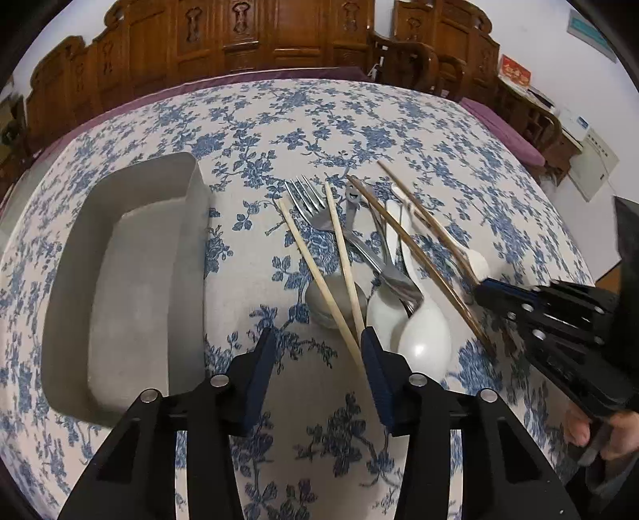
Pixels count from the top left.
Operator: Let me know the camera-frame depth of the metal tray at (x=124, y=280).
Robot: about 163 millimeters
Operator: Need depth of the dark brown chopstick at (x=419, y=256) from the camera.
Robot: about 197 millimeters
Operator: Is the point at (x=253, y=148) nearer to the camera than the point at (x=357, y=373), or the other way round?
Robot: the point at (x=357, y=373)
